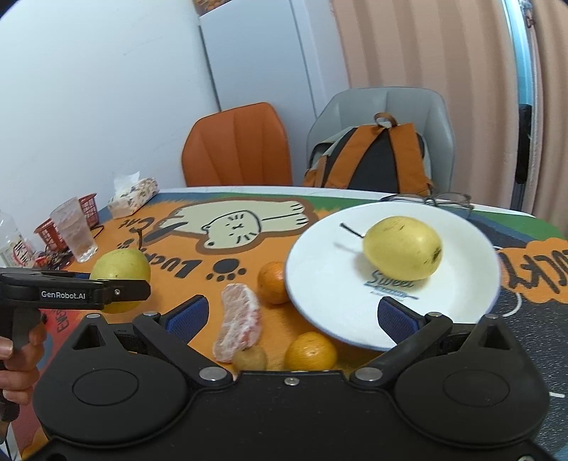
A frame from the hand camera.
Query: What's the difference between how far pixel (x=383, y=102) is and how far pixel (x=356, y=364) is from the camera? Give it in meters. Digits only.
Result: 0.53
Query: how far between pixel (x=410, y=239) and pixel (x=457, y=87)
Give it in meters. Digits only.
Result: 1.28
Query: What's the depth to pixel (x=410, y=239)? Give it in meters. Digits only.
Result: 0.22
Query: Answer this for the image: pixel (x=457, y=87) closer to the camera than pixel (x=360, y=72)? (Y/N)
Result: Y
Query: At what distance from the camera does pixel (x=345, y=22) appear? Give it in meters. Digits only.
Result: 1.05
